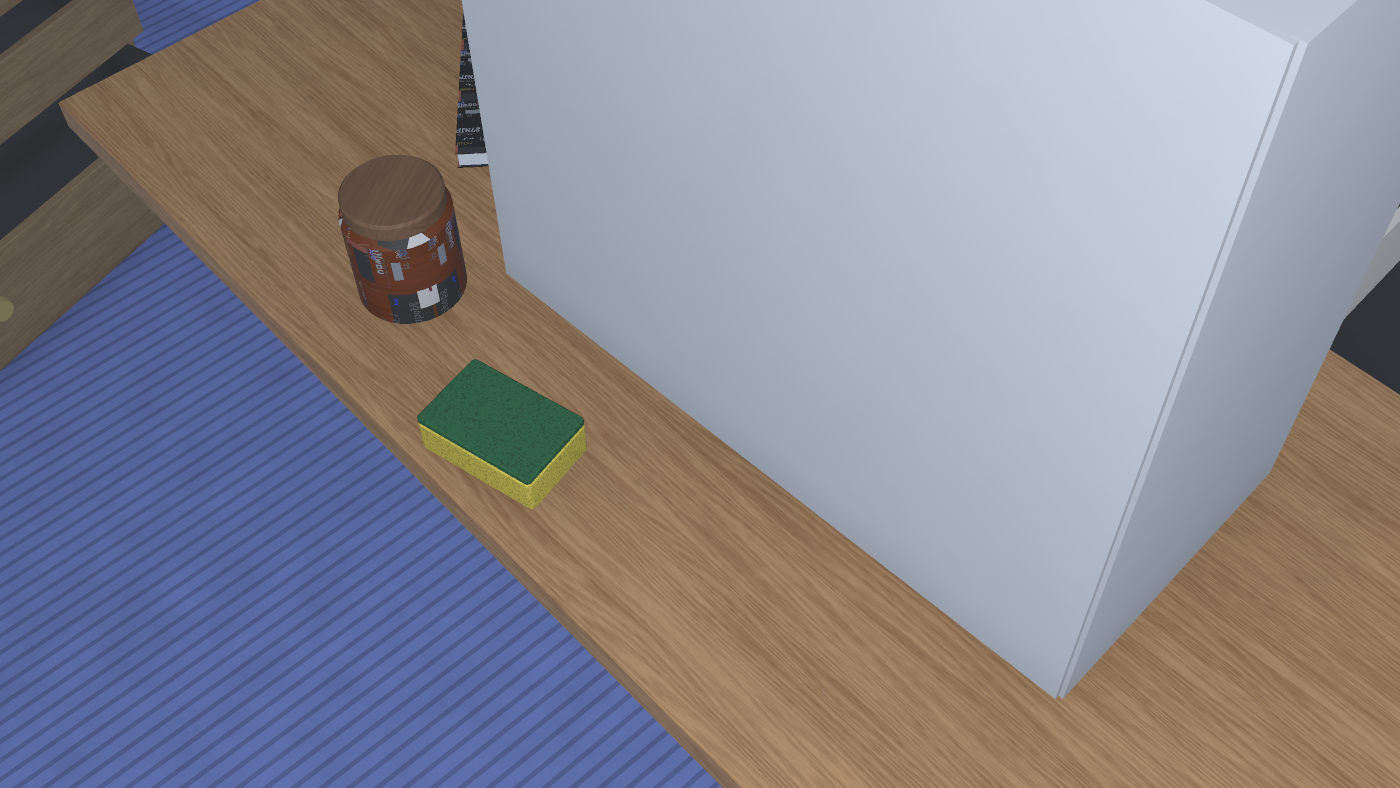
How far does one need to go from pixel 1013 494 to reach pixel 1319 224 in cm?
21.7

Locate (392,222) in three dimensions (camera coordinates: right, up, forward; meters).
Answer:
(-0.212, 0.118, 1.061)

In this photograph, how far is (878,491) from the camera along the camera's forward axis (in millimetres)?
953

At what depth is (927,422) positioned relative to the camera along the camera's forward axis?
86.7 cm

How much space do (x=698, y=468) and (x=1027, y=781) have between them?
0.301 meters

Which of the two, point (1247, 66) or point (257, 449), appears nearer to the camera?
point (1247, 66)

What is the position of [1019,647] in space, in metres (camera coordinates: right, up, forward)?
(0.195, -0.155, 0.940)

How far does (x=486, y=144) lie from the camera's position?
1.066 meters

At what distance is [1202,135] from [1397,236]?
1.432ft

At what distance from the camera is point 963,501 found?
889 mm

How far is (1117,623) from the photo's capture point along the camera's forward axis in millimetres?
938

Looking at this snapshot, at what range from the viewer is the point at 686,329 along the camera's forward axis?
1.012 metres

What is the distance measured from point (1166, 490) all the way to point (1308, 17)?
321 mm

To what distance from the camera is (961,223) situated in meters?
0.742

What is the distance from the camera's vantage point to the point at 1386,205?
0.822 m

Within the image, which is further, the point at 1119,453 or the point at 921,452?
the point at 921,452

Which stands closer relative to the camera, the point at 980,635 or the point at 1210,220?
the point at 1210,220
